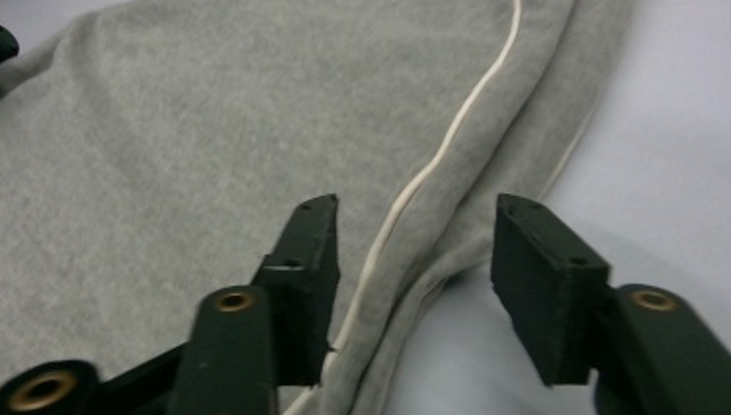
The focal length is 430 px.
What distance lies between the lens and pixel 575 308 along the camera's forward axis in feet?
0.23

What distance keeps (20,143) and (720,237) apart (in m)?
0.28

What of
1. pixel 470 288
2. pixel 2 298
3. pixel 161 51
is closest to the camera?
pixel 470 288

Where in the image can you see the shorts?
(262, 112)

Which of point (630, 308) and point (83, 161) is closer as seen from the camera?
point (630, 308)

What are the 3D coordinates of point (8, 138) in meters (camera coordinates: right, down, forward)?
(-0.173, -0.034, 0.210)

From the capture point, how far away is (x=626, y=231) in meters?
0.12

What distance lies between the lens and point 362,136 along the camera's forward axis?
159 millimetres

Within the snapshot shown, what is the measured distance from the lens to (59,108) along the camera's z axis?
213 mm

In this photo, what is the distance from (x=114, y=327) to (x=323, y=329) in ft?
0.33

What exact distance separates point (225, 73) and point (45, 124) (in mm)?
93

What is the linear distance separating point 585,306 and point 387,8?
6.23 inches

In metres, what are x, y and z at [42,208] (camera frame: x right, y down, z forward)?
(-0.134, 0.000, 0.180)

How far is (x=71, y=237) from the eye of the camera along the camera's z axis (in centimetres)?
16.9

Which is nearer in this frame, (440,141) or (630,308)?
(630,308)

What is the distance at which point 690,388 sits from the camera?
0.159 ft

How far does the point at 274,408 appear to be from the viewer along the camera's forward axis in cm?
4.8

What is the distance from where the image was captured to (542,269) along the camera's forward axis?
0.243 feet
